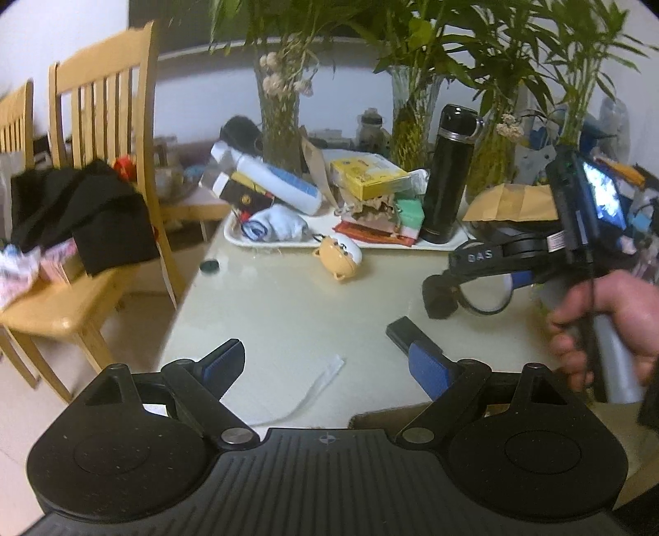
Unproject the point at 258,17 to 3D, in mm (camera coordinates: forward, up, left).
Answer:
(372, 435, 116)

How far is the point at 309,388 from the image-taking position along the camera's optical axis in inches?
11.82

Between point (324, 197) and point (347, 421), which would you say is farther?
point (324, 197)

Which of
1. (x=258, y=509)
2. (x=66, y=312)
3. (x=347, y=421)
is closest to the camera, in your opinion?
(x=258, y=509)

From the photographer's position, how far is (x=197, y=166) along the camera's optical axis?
37.59 inches

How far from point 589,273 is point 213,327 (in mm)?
383

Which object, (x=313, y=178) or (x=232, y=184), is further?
(x=313, y=178)

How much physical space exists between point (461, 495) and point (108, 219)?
2.179 ft

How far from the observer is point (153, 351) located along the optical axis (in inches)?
32.76

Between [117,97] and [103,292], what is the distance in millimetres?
493

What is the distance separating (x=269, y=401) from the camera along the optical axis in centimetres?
28.4

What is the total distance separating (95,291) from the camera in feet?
1.375

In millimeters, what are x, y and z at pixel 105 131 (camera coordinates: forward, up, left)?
(567, 368, 569)

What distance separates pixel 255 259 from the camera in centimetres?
46.3

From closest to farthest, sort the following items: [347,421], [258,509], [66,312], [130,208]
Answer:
[258,509], [347,421], [66,312], [130,208]

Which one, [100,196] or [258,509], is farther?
[100,196]

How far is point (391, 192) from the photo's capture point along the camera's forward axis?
1.573ft

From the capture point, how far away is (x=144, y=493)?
1.46 inches

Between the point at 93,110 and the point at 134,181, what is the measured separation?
267 mm

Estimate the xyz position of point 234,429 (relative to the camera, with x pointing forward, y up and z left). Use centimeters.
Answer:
(6.2, -3.6, 2.1)

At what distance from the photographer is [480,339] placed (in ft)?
1.155

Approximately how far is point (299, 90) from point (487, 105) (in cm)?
47.3

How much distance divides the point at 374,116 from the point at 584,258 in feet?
2.796
